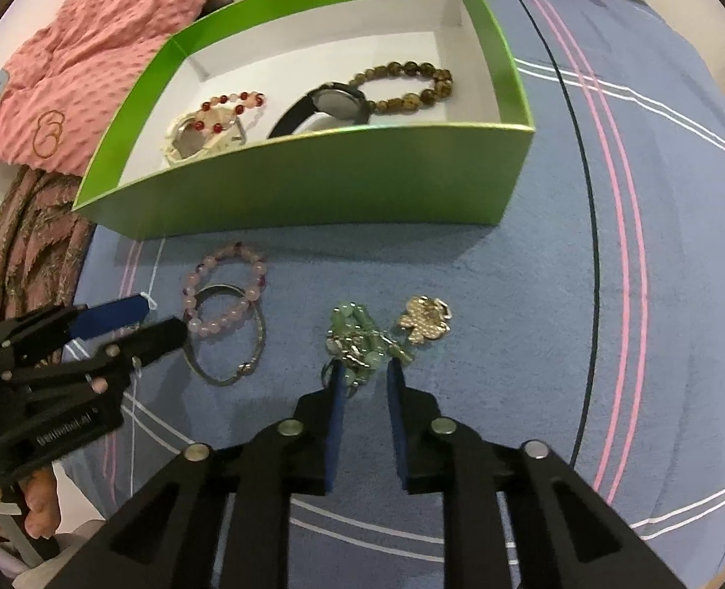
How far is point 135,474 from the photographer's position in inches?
6.44

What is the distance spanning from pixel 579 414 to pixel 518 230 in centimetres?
9.8

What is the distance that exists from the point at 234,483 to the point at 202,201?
0.434 ft

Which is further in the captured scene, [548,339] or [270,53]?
[270,53]

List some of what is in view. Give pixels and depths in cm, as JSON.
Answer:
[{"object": "green box", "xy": [322, 186], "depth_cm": 12.3}, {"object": "gold flower charm", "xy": [425, 318], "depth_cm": 12.9}, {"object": "blue bedspread", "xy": [521, 315], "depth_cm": 13.1}]

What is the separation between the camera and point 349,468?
0.440 ft

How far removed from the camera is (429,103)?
0.160 metres

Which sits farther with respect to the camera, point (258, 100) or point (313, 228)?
point (258, 100)

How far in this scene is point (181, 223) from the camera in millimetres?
171

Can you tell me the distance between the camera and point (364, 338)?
0.470 feet

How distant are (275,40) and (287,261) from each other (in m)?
0.224

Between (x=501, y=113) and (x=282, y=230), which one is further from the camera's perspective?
(x=282, y=230)

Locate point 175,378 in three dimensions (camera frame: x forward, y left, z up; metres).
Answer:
(0.169, 0.123, -0.056)

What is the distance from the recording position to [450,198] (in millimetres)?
123

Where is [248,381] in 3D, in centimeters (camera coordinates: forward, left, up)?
(15.6, 6.3, -4.8)

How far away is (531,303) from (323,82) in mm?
208

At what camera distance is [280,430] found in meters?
0.076

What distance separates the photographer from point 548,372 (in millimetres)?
122
